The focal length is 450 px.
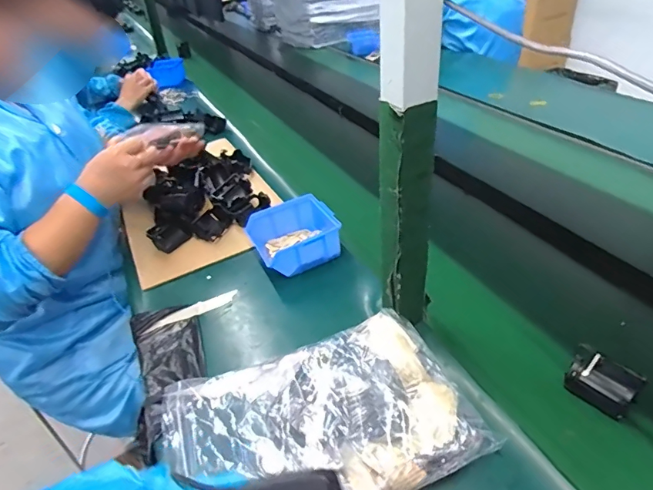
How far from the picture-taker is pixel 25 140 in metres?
0.687

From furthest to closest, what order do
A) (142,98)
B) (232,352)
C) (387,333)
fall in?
(142,98), (232,352), (387,333)

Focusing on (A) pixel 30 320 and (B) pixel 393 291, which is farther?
(A) pixel 30 320

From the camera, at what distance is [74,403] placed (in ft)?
2.761

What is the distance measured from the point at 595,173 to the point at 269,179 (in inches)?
28.73

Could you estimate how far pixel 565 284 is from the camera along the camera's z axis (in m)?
0.731

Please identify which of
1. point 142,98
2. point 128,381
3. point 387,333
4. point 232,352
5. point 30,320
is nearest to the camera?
point 387,333

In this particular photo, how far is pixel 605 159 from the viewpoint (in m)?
0.976

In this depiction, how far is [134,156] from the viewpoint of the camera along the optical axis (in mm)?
686

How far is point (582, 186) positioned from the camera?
3.120 ft

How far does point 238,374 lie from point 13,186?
1.464ft

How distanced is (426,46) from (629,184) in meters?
0.745

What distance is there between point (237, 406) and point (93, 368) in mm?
474

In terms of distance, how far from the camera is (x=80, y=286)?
2.630 feet

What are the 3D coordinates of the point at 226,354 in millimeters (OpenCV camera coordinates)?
(-136, 148, 603)

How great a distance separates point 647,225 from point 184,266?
0.900 meters

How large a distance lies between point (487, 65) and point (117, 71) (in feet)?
5.123

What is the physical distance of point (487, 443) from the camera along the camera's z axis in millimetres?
447

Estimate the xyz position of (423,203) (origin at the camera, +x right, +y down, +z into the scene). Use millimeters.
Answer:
(105, -45, 481)

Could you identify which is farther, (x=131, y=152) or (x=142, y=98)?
(x=142, y=98)

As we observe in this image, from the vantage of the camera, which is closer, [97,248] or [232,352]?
[232,352]

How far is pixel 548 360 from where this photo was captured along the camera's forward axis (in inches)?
25.60

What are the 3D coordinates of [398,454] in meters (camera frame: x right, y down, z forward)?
(0.070, 0.204, 0.433)
